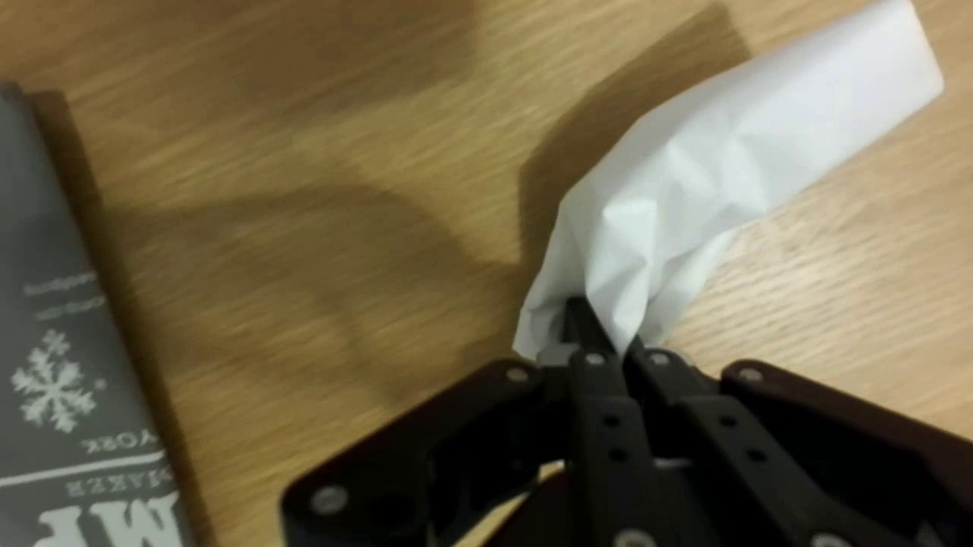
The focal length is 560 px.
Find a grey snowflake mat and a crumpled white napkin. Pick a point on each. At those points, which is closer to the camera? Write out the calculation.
Grey snowflake mat: at (69, 365), depth ≈ 15.3 cm
Crumpled white napkin: at (708, 164), depth ≈ 12.8 cm
Compare the depths: 12.8 < 15.3
Closer to the camera: crumpled white napkin
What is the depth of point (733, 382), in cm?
11.9
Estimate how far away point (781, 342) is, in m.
0.177
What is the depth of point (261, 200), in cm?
16.4
